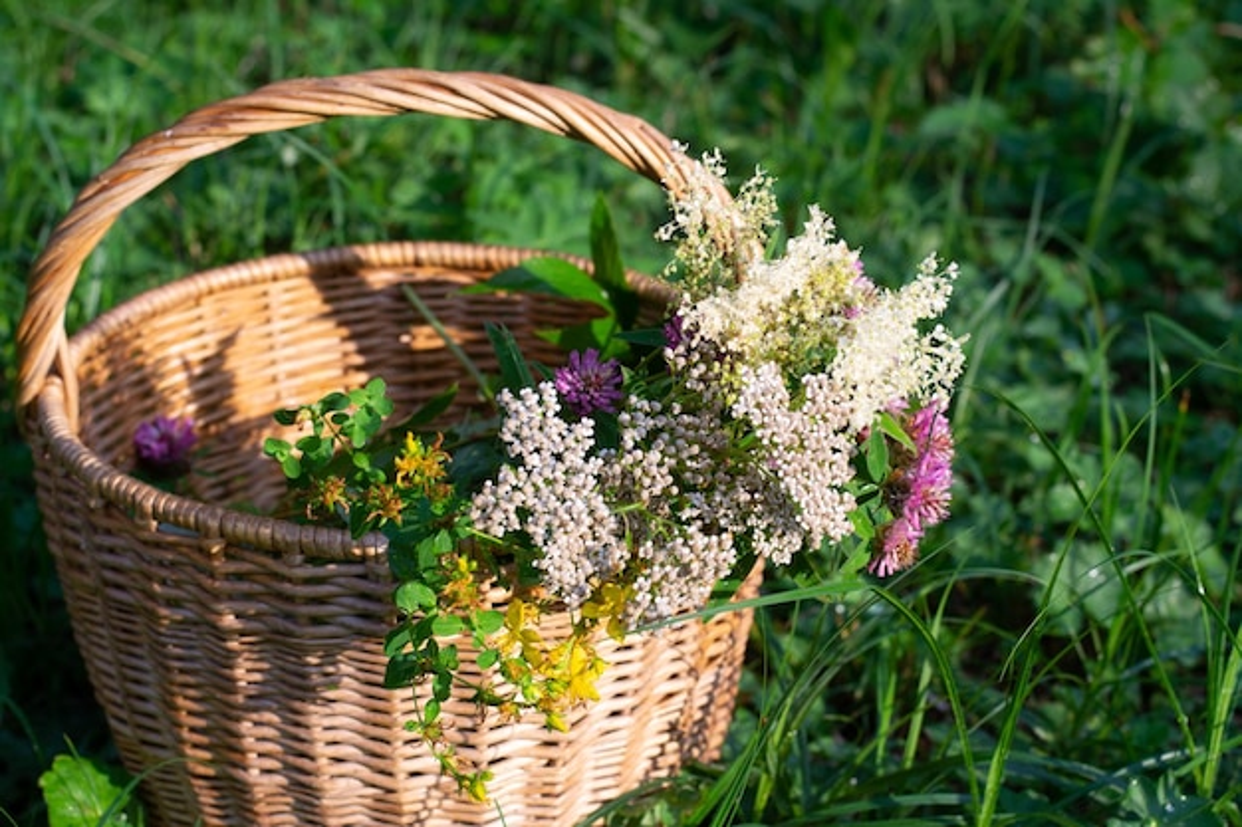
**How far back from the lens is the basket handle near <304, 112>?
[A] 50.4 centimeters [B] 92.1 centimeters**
[B]

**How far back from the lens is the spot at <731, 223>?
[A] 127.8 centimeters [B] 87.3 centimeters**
[B]

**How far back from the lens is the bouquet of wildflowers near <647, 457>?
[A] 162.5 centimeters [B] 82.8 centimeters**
[B]

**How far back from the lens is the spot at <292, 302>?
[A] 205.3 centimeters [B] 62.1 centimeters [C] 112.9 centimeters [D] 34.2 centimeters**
[C]

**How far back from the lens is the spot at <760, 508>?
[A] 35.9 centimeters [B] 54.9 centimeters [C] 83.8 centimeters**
[C]

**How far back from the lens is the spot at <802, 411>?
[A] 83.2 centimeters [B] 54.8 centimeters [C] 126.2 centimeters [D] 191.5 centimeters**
[A]

